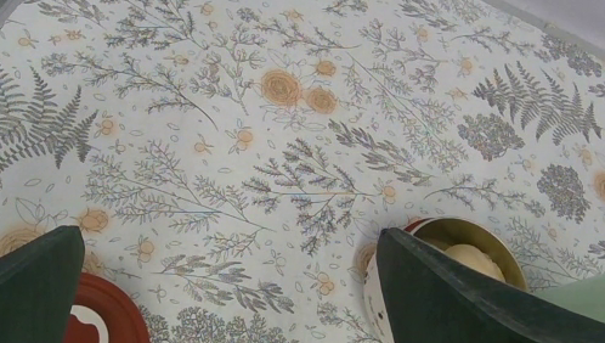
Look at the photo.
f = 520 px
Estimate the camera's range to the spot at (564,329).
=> It's 0.082 metres away.
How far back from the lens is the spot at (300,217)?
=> Looks like 0.441 metres.
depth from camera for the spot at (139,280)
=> 0.374 metres or so.
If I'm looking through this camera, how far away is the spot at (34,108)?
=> Maybe 0.400 metres.
